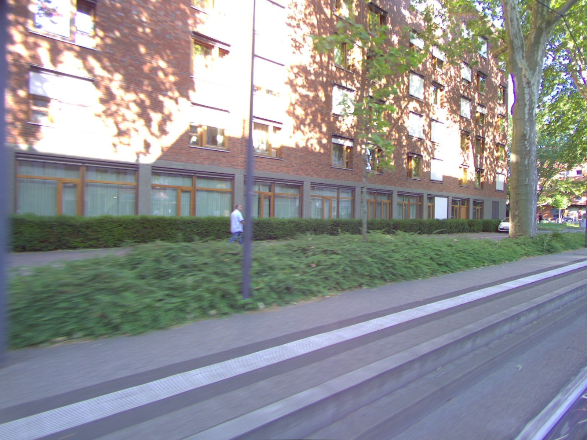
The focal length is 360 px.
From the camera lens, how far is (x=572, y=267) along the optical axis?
8.36 metres

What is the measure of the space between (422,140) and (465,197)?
8.61m

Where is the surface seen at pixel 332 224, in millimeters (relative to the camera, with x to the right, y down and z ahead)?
(2170, 241, 19993)

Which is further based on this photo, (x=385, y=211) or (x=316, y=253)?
(x=385, y=211)

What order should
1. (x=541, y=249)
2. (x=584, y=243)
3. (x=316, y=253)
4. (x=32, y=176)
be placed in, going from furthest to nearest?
(x=584, y=243)
(x=32, y=176)
(x=541, y=249)
(x=316, y=253)

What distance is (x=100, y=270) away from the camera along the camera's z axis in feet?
13.6

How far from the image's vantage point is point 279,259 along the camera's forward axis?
20.5ft

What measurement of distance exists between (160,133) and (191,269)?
12.0 meters

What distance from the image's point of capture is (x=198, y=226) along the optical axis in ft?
48.0

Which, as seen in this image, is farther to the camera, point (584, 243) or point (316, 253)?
point (584, 243)

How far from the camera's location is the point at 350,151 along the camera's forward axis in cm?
2342

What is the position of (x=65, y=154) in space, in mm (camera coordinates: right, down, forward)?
(-8288, -2282, 13433)

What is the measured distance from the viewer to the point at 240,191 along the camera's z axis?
59.3 ft

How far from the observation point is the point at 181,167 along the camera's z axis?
53.2 feet

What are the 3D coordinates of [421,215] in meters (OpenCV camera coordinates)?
(10.27, -0.39, 29.00)

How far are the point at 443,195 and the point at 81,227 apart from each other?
27.2m

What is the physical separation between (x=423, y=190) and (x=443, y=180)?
313 cm

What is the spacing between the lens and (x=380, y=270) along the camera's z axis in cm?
645

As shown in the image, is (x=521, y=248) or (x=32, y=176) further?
(x=32, y=176)

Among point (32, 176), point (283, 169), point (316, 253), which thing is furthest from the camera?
point (283, 169)

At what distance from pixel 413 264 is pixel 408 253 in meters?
0.30

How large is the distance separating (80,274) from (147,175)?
1193 centimetres

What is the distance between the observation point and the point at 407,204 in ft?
91.7
